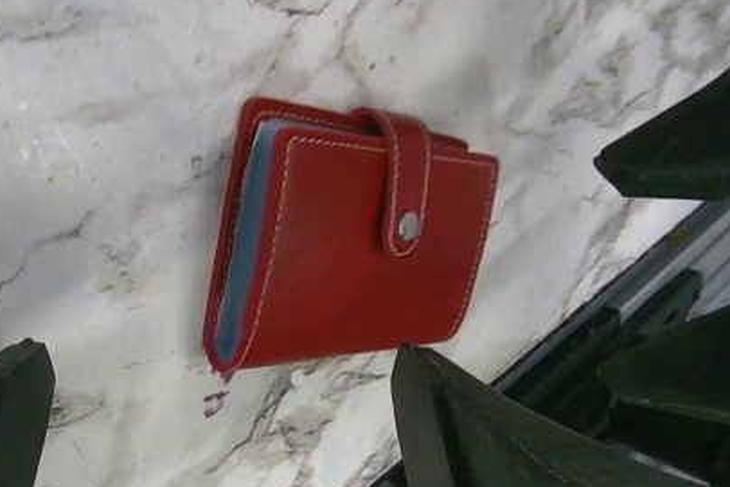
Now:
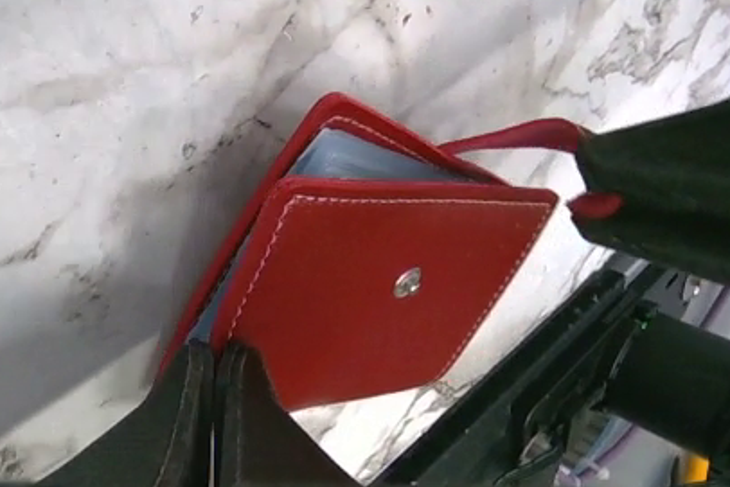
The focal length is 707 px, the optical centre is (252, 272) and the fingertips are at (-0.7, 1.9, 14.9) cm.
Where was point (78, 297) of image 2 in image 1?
[110, 272]
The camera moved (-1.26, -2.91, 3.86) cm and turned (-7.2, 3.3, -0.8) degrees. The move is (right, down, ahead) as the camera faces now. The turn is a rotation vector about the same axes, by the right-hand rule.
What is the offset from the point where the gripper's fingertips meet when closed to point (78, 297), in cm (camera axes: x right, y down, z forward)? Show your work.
Match in image 1: (110, 272)
Lens distortion: small
With the camera's turn undone = (110, 272) rotated by (7.2, -3.3, 0.8) degrees = (66, 180)
Shift in y = 180 − 297 = -117 px
Pixels from centre = 180 − 272 = -92 px
Depth = (focal length × move down − pixels from centre × move ahead) ÷ shift = (707 × (-2.91) − (-92) × 3.86) ÷ (-117) = (-2057.37 − (-355.12)) ÷ (-117) = -1702.25 ÷ (-117) = 14.5 cm
Right of the camera = (x − centre x) × depth ÷ focal length = (78 − 252) × 14.5 ÷ 707 = -3.6 cm
Down from the camera = (y − centre y) × depth ÷ focal length = (297 − 272) × 14.5 ÷ 707 = 0.5 cm
From the fingertips = (right, down, depth) − fingertips = (-3.6, 0.5, 14.5) − (-0.7, 1.9, 14.9) = (-2.9, -1.4, -0.4) cm
If I closed now, would that point be between the fingertips? maybe
